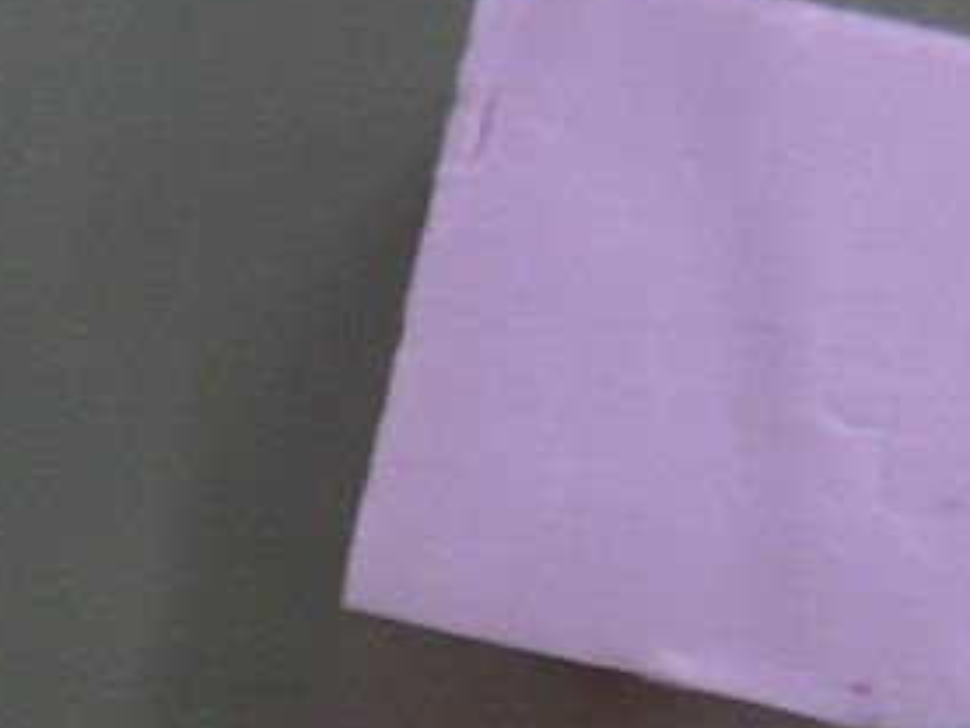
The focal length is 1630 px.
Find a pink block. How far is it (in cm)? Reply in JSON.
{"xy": [761, 393], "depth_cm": 14.2}
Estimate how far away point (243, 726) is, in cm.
20.1
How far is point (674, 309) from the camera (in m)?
0.14
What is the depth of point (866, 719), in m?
0.14
